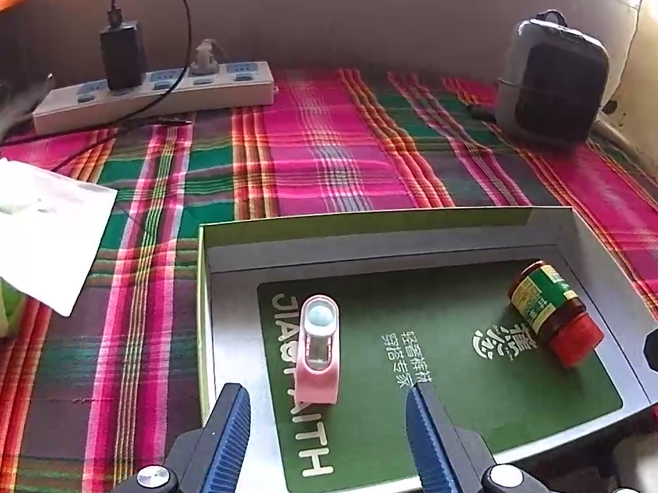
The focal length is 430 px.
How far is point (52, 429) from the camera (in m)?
0.164
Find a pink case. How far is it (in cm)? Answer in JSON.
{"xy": [319, 340], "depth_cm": 18.6}
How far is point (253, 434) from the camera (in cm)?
17.4
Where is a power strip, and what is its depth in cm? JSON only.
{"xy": [88, 105], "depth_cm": 35.1}
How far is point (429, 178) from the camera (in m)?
0.331
